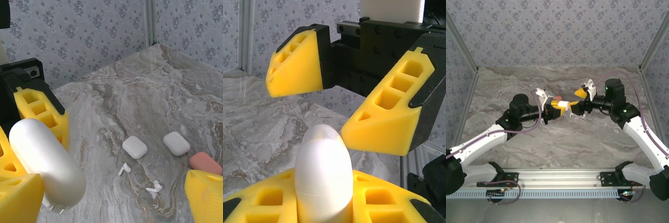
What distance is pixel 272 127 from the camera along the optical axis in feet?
1.718

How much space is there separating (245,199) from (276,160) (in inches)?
15.63

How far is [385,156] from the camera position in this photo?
0.583 meters

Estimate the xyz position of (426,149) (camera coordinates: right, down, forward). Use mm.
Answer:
(331, 139, 687)

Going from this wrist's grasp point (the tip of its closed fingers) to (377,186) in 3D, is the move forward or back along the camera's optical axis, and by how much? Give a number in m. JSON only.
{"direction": "back", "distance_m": 0.021}

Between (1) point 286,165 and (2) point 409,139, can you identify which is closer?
(2) point 409,139

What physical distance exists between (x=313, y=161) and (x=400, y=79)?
0.210 feet

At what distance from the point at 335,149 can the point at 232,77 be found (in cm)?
74.2

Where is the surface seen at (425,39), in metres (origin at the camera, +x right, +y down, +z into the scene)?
(0.052, -0.042, 0.109)

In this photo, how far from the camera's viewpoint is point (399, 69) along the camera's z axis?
100 millimetres

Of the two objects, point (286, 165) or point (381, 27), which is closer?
point (381, 27)

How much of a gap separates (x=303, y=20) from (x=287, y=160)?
0.508m

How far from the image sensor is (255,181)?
0.370 metres

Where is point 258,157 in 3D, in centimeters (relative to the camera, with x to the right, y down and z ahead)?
(-18.3, 11.1, 42.1)

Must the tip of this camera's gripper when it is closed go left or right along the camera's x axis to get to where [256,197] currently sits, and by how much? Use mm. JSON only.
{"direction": "left", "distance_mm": 22}

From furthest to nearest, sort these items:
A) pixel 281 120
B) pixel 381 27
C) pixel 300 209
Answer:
pixel 281 120 → pixel 381 27 → pixel 300 209

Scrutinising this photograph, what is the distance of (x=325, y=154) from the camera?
0.203 feet

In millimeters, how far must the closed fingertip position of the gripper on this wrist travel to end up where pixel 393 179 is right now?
474

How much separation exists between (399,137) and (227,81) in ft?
2.327

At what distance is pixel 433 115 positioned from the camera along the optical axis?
0.102 meters

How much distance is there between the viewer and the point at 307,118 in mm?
613

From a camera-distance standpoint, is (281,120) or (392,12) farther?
(281,120)

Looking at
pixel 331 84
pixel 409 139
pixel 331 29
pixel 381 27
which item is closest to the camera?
pixel 409 139

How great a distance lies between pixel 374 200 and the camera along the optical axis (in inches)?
2.69

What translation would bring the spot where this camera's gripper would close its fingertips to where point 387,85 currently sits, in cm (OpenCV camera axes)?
(3.3, -4.8, 0.2)

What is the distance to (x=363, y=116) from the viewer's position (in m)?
0.089
